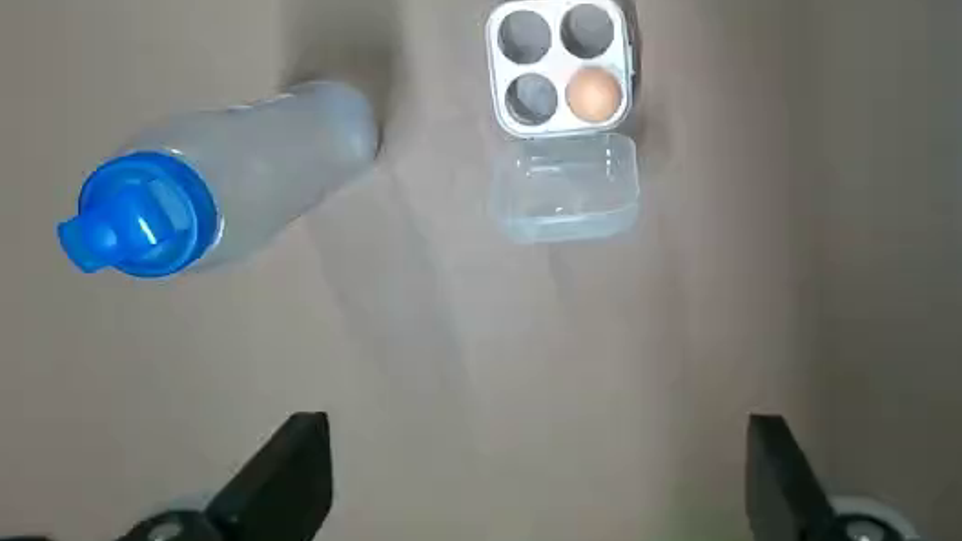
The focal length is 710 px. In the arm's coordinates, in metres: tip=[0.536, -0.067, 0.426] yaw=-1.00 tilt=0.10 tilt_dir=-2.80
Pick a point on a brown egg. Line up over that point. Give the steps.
Brown egg: at (596, 90)
Spot straight below the gripper: (590, 145)
Error right in the image ≈ 0.006 m
Error up in the image ≈ 0.043 m
Image right, in the arm's axes = (cos(yaw), sin(yaw)) = (cos(-1.00), sin(-1.00)) = (0.540, -0.841)
Image up, in the arm's axes = (-sin(yaw), cos(yaw)) = (0.841, 0.540)
Move = error right × image right + error up × image up = 0.006 × (0.540, -0.841) + 0.043 × (0.841, 0.540) = (0.039, 0.018) m
Target = tip + move = (0.536, -0.067) + (0.039, 0.018) = (0.575, -0.049) m
Distance to move = √(0.039² + 0.018²) = 0.043 m
Lined up to begin with (within 0.02 m)? 0.043 ≥ 0.02, so no
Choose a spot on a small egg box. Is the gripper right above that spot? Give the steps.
Small egg box: at (547, 39)
Spot straight below the gripper: (590, 145)
Error right in the image ≈ -0.031 m
Error up in the image ≈ 0.079 m
Image right, in the arm's axes = (cos(yaw), sin(yaw)) = (cos(-1.00), sin(-1.00)) = (0.540, -0.841)
Image up, in the arm's axes = (-sin(yaw), cos(yaw)) = (0.841, 0.540)
Move = error right × image right + error up × image up = -0.031 × (0.540, -0.841) + 0.079 × (0.841, 0.540) = (0.050, 0.069) m
Target = tip + move = (0.536, -0.067) + (0.050, 0.069) = (0.586, 0.002) m
Distance to move = √(0.050² + 0.069²) = 0.085 m
Lined up (within 0.02 m)? 0.085 ≥ 0.02, so no
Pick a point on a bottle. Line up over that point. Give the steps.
Bottle: at (206, 184)
Spot straight below the gripper: (590, 145)
Error right in the image ≈ -0.190 m
Error up in the image ≈ 0.011 m (as if seen from straight overhead; perspective puts the point's pixel below the landing spot)
Image right, in the arm's axes = (cos(yaw), sin(yaw)) = (cos(-1.00), sin(-1.00)) = (0.540, -0.841)
Image up, in the arm's axes = (-sin(yaw), cos(yaw)) = (0.841, 0.540)
Move = error right × image right + error up × image up = -0.190 × (0.540, -0.841) + 0.011 × (0.841, 0.540) = (-0.093, 0.166) m
Target = tip + move = (0.536, -0.067) + (-0.093, 0.166) = (0.443, 0.099) m
Distance to move = √((-0.093)² + 0.166²) = 0.190 m
Lined up to begin with (within 0.02 m)? 0.190 ≥ 0.02, so no
